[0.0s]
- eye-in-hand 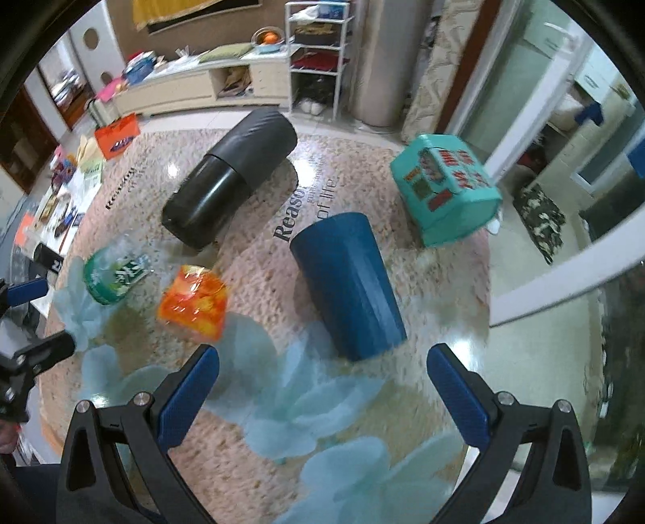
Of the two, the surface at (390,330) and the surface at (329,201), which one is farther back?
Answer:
The surface at (329,201).
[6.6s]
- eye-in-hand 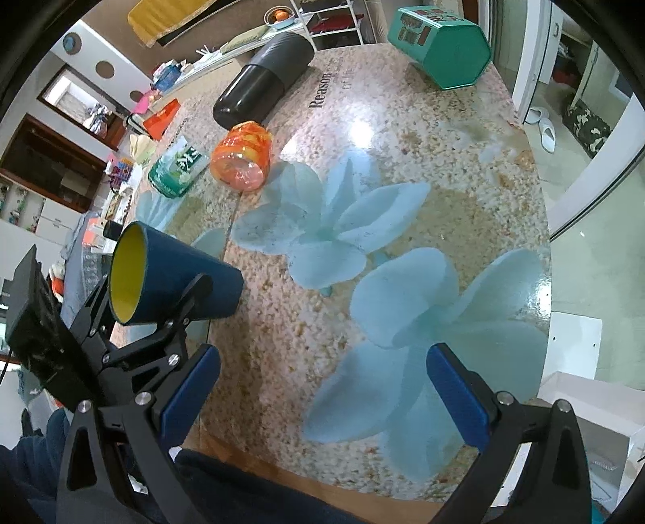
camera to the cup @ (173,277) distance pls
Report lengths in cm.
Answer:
14.8 centimetres.
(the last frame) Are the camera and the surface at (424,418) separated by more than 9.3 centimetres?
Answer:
Yes.
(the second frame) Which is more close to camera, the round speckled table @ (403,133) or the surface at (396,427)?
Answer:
The surface at (396,427).
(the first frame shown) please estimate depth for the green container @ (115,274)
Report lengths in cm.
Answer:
19.3 centimetres.
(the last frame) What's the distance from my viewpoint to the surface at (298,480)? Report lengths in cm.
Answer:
17.7 centimetres.
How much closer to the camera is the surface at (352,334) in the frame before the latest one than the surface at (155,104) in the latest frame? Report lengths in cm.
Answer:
134.2 centimetres.
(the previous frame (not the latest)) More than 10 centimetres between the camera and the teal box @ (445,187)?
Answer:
Yes.
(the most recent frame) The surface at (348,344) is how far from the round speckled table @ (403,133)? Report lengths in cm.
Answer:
21.6 centimetres.
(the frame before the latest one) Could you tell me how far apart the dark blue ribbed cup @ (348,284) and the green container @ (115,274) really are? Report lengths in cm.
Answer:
24.0 centimetres.
